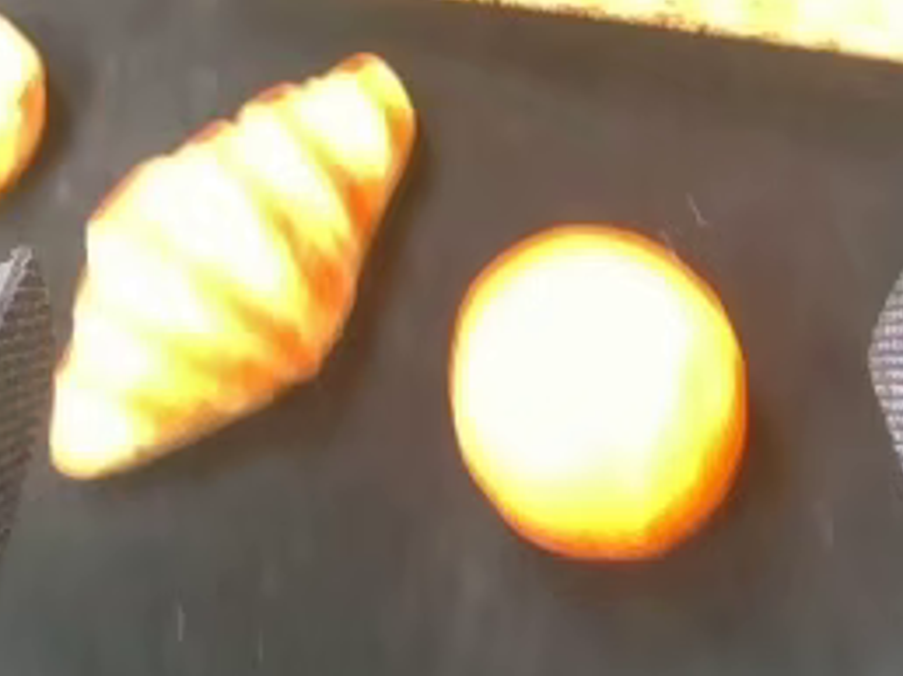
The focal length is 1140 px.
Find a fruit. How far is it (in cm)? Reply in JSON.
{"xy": [600, 359], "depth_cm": 25.9}
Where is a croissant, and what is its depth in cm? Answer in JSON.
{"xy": [232, 229], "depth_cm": 32.3}
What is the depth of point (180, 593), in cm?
33.4
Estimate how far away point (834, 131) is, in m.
0.34
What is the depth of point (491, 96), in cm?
37.2
